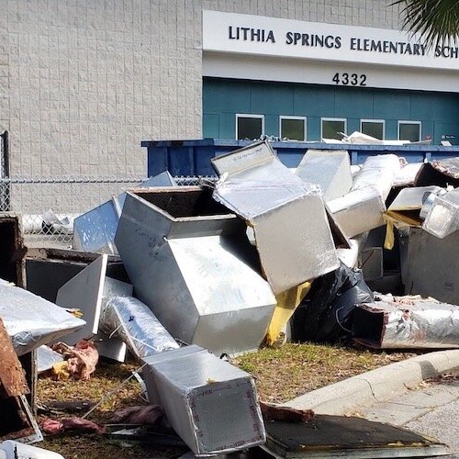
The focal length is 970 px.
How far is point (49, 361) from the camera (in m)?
6.54
